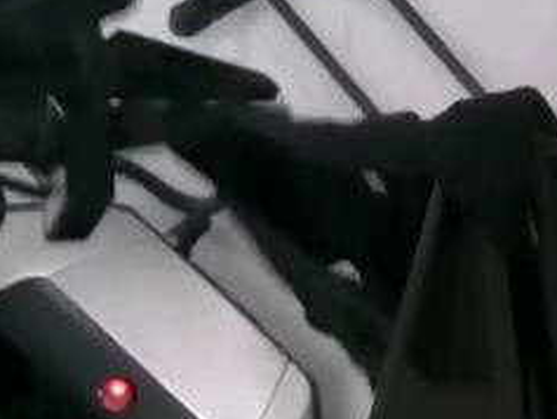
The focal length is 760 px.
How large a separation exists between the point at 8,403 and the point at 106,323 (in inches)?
3.94

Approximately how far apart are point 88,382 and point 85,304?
0.216ft

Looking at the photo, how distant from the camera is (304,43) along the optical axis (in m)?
1.05

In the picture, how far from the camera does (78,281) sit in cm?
71.8

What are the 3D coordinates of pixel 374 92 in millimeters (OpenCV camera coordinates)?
(134, -160, 1036)

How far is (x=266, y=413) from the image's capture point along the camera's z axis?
2.254 ft

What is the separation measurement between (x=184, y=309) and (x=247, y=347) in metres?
0.07

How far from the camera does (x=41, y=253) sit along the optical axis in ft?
2.37

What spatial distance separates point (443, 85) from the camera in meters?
1.04

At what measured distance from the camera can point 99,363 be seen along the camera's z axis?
2.303 feet

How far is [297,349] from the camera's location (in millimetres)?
948

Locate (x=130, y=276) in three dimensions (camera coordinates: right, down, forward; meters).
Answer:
(-0.125, 0.057, 0.713)

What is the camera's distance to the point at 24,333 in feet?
2.34

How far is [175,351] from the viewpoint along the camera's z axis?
699 millimetres

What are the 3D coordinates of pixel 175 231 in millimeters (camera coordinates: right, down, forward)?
(-116, 25, 951)
